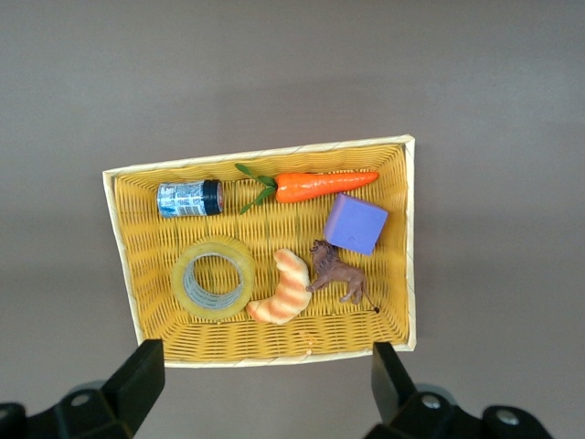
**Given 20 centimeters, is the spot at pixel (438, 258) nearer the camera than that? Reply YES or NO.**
NO

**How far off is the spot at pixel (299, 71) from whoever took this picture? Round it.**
approximately 48 centimeters

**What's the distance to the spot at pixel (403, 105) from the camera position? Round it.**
approximately 49 centimeters

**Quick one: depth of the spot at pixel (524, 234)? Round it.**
approximately 52 centimeters

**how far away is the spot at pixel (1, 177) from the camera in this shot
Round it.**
approximately 51 centimeters

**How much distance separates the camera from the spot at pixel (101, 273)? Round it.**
approximately 54 centimeters

